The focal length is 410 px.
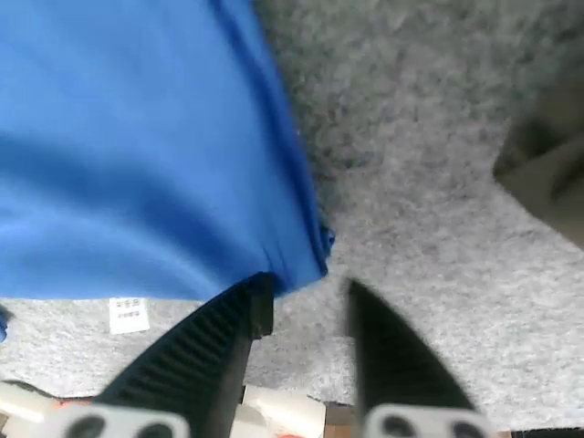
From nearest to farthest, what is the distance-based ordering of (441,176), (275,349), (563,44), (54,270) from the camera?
1. (563,44)
2. (441,176)
3. (54,270)
4. (275,349)

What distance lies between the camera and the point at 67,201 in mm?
129

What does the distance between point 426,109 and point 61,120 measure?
96 mm

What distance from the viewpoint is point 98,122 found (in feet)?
0.360

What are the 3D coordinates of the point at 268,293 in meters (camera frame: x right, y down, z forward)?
(-0.010, 0.022, 0.123)

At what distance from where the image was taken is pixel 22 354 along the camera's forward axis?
271mm

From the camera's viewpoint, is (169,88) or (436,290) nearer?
(169,88)

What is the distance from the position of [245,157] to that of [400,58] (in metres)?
0.045

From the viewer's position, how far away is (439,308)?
0.536 feet

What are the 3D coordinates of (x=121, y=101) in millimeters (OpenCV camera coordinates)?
(-45, -30, 104)

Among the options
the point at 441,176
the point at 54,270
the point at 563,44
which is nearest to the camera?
the point at 563,44

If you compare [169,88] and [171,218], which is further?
[171,218]

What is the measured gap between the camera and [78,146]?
0.381 feet

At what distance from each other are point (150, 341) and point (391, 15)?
19.9 centimetres

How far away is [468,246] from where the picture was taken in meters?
0.135

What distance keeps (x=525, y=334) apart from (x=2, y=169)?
0.643 ft

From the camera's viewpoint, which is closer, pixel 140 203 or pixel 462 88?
pixel 462 88

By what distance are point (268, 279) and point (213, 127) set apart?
0.164 feet

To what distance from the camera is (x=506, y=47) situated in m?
0.088

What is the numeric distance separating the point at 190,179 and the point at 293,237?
1.39 inches

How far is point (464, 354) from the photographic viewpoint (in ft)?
0.614

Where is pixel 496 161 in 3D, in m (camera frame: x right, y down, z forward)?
(0.043, -0.013, 0.091)

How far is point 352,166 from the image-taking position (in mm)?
118
